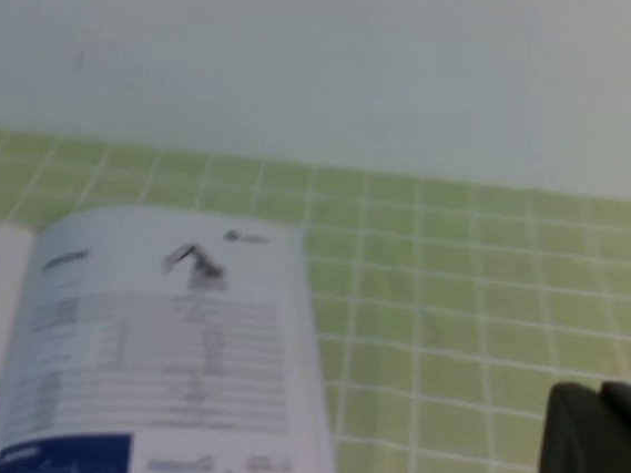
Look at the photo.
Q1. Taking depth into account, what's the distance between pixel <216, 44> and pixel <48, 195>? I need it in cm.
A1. Estimated: 20 centimetres.

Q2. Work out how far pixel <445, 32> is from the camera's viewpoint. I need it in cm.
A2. I'd estimate 55 centimetres.

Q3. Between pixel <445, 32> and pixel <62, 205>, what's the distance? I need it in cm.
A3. Roughly 36 centimetres in a straight line.

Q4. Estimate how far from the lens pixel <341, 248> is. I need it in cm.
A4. It's roughly 56 centimetres from the lens.

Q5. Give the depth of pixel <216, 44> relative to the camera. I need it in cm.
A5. I'd estimate 58 centimetres.

